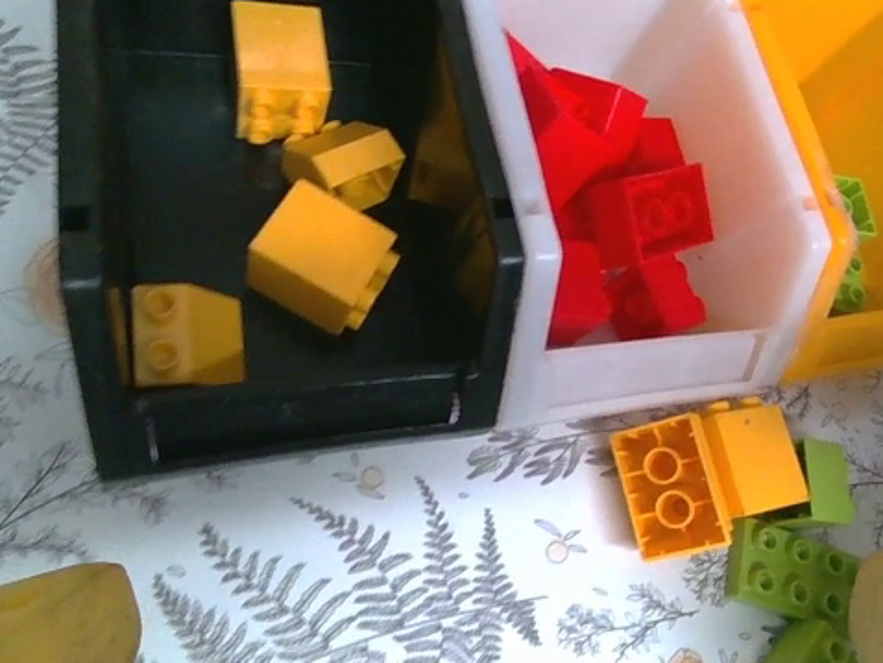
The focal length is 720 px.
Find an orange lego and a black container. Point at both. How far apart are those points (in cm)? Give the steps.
Orange lego: pixel (281, 60), depth ≈ 25.7 cm
Black container: pixel (167, 196), depth ≈ 25.9 cm
Offset in the image plane ≈ 6.4 cm
Depth offset = 25.9 - 25.7 = 0.2 cm
Straight-line distance = sqrt(offset in the image plane^2 + depth offset^2) = sqrt(6.4^2 + 0.2^2) = 6.4 cm
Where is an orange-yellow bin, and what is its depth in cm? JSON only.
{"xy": [882, 106], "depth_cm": 35.3}
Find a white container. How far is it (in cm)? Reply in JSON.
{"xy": [634, 8], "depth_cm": 30.7}
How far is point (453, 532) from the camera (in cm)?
25.4
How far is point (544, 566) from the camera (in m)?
0.260
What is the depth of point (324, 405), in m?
0.214
